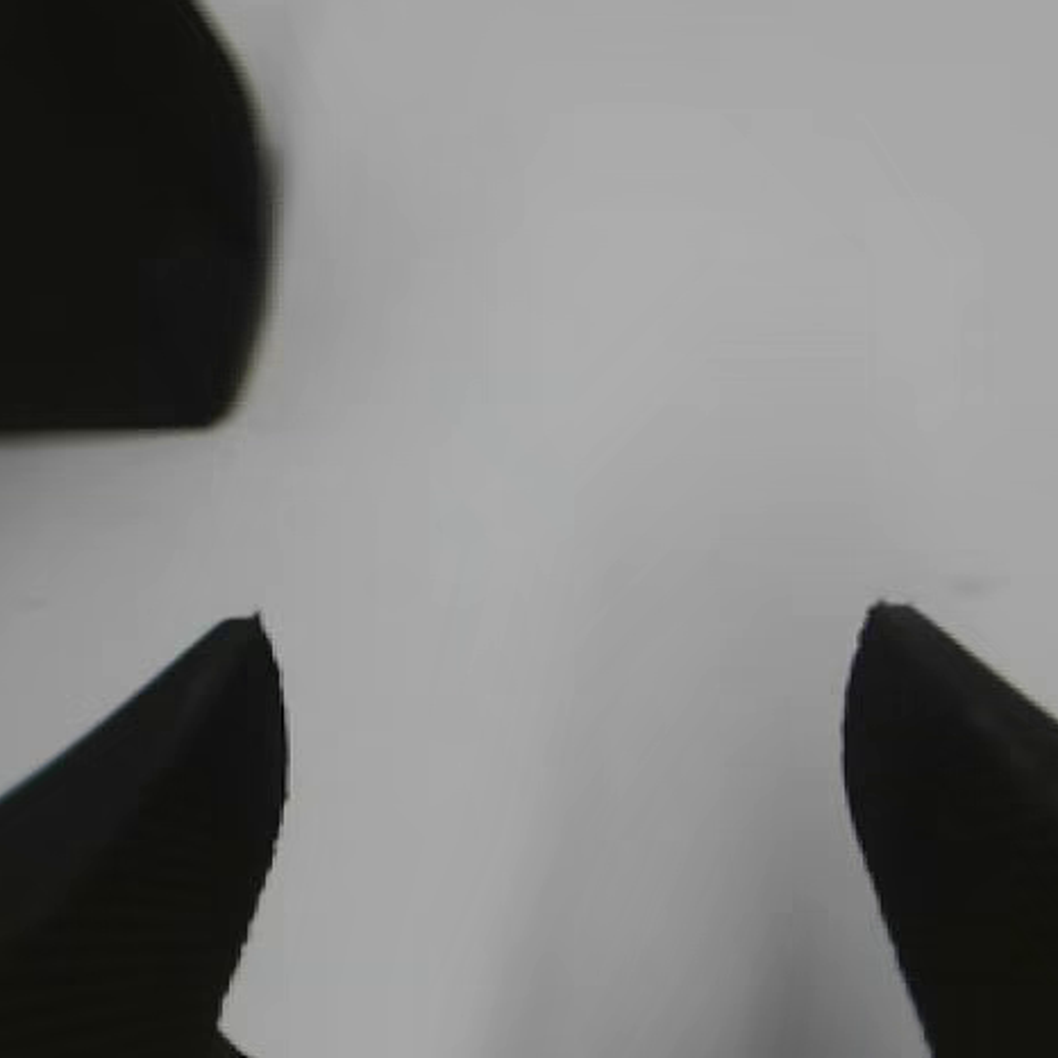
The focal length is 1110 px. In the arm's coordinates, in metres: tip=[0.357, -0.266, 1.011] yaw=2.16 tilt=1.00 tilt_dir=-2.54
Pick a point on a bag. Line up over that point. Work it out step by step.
Bag: pixel (51, 194)
Where the gripper would land: (577, 1012)
Error right in the image ≈ -0.157 m
Error up in the image ≈ 0.218 m
Image right, in the arm's axes = (cos(yaw), sin(yaw)) = (cos(2.16), sin(2.16)) = (-0.556, 0.831)
Image up, in the arm's axes = (-sin(yaw), cos(yaw)) = (-0.831, -0.556)
Move = error right × image right + error up × image up = -0.157 × (-0.556, 0.831) + 0.218 × (-0.831, -0.556) = (-0.094, -0.252) m
Target = tip + move = (0.357, -0.266) + (-0.094, -0.252) = (0.263, -0.518) m
Distance to move = √((-0.094)² + (-0.252)²) = 0.269 m
Lined up before moving (within 0.02 m)? 0.269 ≥ 0.02, so no
